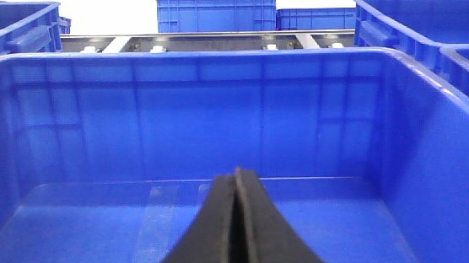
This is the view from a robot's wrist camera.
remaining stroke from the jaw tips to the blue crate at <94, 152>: 33 centimetres
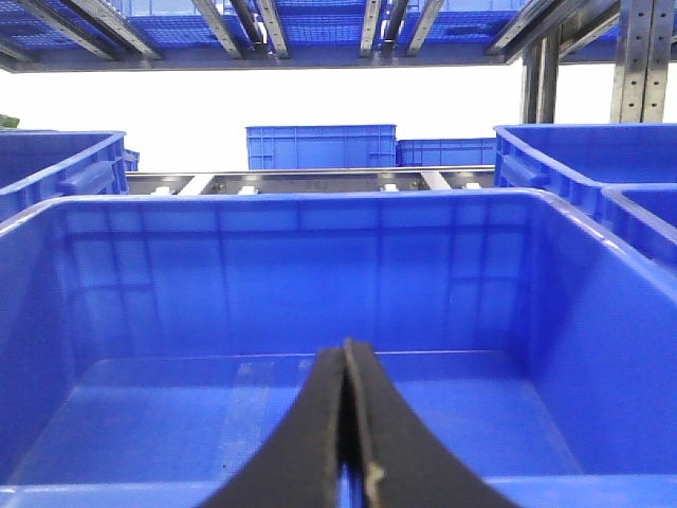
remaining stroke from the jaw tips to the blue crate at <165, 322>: 33 centimetres
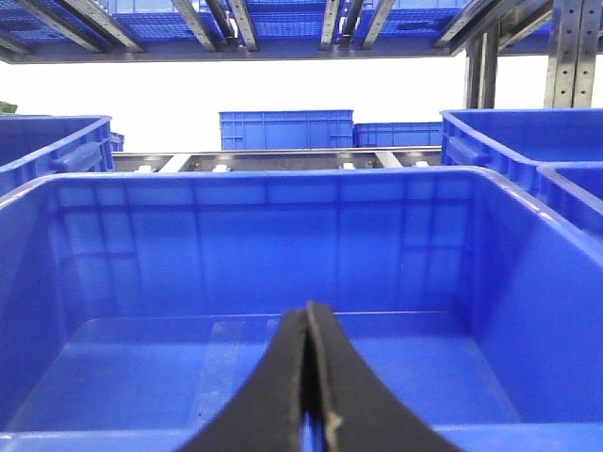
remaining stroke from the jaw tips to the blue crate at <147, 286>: 33 centimetres
